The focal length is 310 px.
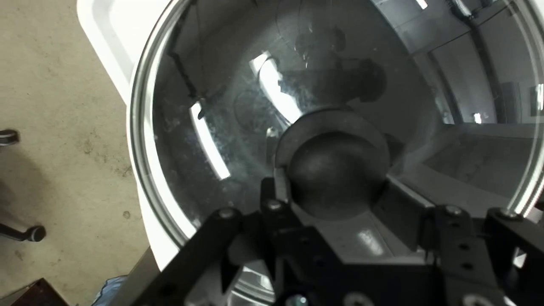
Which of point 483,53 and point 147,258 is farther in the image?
point 147,258

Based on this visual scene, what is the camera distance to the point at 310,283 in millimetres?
83

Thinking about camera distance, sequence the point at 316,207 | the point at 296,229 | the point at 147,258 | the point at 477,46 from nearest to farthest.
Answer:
the point at 296,229, the point at 316,207, the point at 477,46, the point at 147,258

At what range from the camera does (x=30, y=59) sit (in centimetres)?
123.9

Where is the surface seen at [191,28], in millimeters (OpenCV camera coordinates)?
(-51, -78, 193)

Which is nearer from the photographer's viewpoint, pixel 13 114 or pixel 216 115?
pixel 216 115

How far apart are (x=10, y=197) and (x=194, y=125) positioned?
1.745m

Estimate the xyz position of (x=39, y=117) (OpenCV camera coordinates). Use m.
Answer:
(-0.989, -0.157, 1.319)

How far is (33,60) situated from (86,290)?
1.135 metres

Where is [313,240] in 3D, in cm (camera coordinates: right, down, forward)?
(1.3, 2.7, 9.8)

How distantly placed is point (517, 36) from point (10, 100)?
5.547ft

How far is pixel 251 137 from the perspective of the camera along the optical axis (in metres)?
0.215

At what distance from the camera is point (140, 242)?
1.476 meters

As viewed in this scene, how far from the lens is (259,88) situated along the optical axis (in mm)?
208

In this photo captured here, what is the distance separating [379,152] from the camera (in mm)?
155

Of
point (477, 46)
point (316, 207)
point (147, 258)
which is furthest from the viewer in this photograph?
point (147, 258)

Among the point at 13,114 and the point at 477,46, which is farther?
the point at 13,114

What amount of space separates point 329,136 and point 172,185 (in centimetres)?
12.4

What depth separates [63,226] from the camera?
1494mm

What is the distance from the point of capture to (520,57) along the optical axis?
0.603ft

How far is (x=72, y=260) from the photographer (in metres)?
1.551

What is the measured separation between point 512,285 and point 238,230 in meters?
0.097

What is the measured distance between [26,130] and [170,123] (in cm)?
151.5
